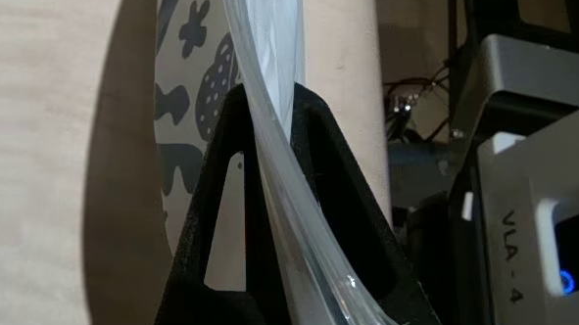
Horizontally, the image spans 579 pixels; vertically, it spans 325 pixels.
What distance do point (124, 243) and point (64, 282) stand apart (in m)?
0.020

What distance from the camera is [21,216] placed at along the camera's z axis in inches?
6.70

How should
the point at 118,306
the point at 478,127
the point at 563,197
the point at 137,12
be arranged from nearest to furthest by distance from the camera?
the point at 118,306 < the point at 137,12 < the point at 563,197 < the point at 478,127

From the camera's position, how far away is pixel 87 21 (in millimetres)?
200

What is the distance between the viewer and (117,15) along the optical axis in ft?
0.672

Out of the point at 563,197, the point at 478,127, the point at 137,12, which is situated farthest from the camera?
the point at 478,127

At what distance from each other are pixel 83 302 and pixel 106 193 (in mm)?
32

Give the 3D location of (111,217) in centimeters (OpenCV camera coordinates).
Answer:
(-5.2, 1.6, 18.1)

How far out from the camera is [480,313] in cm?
47.3

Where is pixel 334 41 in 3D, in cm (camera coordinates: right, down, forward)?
(1.6, -4.6, 23.9)

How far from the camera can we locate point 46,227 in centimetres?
17.2

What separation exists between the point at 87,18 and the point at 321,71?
0.085 meters

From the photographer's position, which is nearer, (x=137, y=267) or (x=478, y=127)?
(x=137, y=267)

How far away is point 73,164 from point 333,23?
0.375 feet

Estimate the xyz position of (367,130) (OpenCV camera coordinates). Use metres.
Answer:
(0.027, -0.012, 0.236)

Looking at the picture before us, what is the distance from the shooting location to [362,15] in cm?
25.6

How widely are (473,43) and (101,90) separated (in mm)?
394

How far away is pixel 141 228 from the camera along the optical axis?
18.4 cm

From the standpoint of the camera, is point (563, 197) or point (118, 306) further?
point (563, 197)

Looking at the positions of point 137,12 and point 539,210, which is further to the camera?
point 539,210

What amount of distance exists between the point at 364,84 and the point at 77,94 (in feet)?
0.353

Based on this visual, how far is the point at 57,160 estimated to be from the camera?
180 millimetres

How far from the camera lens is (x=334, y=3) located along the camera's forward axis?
24.7 centimetres
